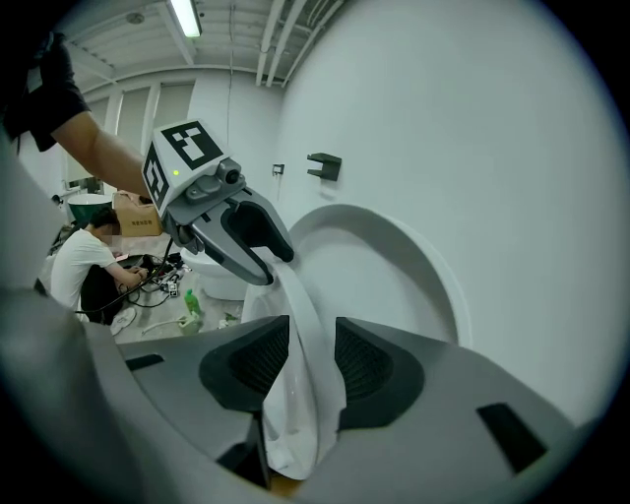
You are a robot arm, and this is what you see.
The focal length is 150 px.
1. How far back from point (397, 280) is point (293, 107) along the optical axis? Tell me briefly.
121.2 cm behind.
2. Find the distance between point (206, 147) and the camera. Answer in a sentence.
The camera is 11.7 cm from point (206, 147).
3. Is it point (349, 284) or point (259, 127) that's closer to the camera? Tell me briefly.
point (349, 284)
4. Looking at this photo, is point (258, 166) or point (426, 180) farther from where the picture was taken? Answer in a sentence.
Point (258, 166) is more distant.
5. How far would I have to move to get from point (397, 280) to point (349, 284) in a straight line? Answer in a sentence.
The distance is about 6.2 cm.
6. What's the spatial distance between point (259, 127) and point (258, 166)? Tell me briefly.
About 72.1 cm, straight-line.
